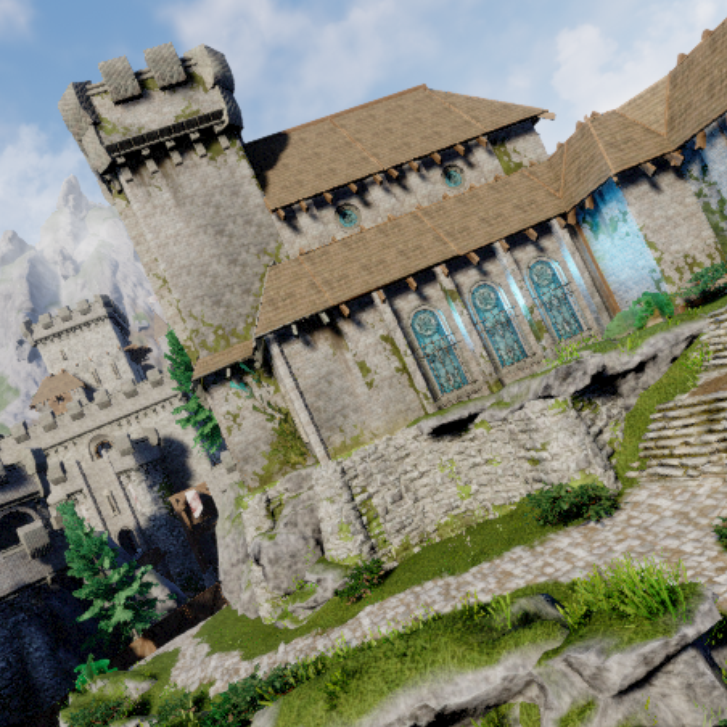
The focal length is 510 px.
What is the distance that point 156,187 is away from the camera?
24.2m

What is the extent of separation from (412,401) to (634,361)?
805cm

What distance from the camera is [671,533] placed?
1255 centimetres

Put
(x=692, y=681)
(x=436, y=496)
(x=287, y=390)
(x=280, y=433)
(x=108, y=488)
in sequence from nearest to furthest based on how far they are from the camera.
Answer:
(x=692, y=681), (x=436, y=496), (x=287, y=390), (x=280, y=433), (x=108, y=488)

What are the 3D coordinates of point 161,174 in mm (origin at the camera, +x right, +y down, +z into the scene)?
(-9537, -8778, 24377)

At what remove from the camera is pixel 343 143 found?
2813 centimetres

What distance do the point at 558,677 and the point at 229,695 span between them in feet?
29.2

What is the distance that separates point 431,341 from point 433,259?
140 inches

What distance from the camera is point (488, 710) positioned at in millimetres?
8622

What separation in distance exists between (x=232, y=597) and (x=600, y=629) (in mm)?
21776

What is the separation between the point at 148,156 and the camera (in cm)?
2406

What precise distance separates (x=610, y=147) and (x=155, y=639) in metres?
34.2

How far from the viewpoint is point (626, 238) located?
22520 mm

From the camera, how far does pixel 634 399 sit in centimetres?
1850

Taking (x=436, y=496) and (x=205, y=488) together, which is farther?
(x=205, y=488)

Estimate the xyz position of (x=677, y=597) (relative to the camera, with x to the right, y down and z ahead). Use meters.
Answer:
(4.58, 3.45, 7.60)

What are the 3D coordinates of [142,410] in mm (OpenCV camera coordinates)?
(-24677, 5335, 55309)

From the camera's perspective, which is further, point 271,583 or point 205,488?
point 205,488

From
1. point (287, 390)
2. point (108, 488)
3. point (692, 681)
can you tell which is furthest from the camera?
point (108, 488)

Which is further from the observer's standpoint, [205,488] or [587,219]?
[205,488]

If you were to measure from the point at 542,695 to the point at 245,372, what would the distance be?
18.1 m

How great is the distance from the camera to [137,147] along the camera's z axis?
2387 centimetres

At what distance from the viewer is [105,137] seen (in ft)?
77.3
